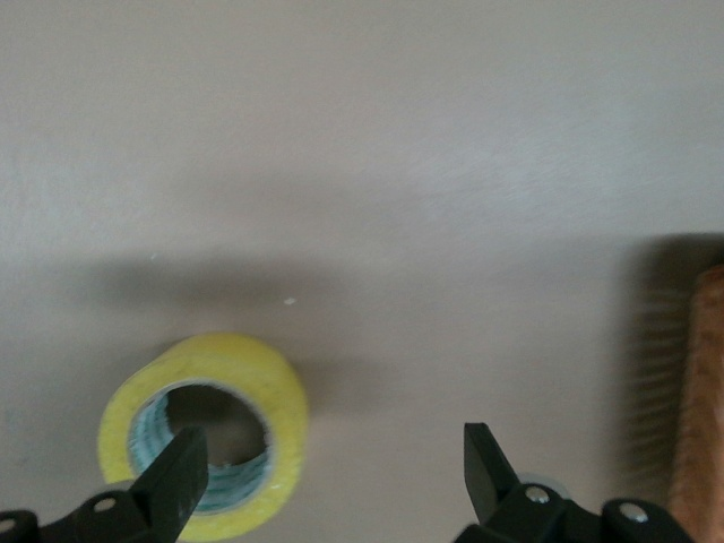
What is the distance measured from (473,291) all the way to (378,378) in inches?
3.30

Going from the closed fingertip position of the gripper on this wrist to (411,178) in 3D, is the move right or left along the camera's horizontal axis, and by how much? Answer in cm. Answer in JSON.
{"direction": "right", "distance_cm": 4.0}

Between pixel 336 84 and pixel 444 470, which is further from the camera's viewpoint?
pixel 444 470

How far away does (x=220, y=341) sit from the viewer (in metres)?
0.265

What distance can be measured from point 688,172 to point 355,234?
0.721ft

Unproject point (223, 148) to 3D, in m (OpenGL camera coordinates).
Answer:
(-0.086, 0.076, -0.266)

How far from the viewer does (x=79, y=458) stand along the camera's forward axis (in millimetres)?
282

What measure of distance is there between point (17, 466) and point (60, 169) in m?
0.193

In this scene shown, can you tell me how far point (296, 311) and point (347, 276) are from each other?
0.039m

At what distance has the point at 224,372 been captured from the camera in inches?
9.47

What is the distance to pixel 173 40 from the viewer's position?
10.13 inches

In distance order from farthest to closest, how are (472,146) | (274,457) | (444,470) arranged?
(444,470) > (472,146) > (274,457)

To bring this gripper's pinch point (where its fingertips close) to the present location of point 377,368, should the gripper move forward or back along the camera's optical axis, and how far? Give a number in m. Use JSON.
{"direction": "forward", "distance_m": 0.122}

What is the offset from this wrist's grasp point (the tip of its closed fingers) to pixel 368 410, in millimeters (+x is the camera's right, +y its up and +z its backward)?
(13, -31, -125)

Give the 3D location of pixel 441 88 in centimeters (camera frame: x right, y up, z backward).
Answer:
(4.7, 11.4, -26.8)

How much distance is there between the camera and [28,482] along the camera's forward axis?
0.282 metres

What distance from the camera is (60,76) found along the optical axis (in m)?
0.256

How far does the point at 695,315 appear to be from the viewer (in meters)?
0.265

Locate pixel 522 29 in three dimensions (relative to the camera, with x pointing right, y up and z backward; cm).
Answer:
(9.7, 15.0, -26.7)

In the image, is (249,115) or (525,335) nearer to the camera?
(249,115)

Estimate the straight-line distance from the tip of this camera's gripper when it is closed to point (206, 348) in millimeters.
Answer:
120

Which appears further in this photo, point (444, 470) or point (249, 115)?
point (444, 470)

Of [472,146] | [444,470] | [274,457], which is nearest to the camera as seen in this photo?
[274,457]

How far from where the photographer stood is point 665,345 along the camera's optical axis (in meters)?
0.290

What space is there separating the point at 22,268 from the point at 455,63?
295mm

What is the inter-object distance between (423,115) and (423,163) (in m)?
0.029

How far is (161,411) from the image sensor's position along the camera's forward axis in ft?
0.918
